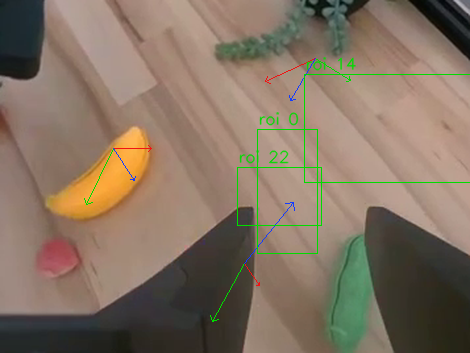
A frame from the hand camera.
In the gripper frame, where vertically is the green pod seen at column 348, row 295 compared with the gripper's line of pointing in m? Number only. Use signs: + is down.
+0.150
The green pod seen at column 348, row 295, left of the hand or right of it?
right
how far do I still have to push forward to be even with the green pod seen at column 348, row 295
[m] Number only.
0.151
